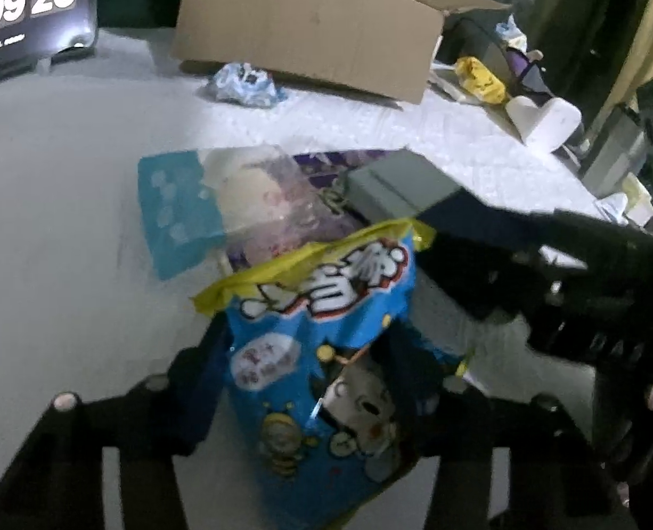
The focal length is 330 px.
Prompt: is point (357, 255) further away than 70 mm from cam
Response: yes

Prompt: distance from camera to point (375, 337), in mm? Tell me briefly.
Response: Looking through the camera, point (375, 337) is about 100 mm away.

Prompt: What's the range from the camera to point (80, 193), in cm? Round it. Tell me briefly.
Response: The distance between the lens and point (80, 193) is 15 cm.

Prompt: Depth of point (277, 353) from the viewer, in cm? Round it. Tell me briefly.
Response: Point (277, 353) is at a depth of 10 cm.

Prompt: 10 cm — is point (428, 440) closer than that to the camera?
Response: yes

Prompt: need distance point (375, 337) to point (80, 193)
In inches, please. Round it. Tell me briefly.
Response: The 3D distance between point (375, 337) and point (80, 193) comes to 7 in.

